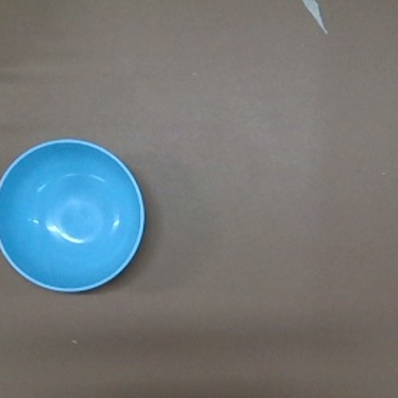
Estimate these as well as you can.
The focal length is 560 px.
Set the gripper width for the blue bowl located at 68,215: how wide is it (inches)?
5.4 inches

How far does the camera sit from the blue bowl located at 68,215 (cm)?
53.2 centimetres

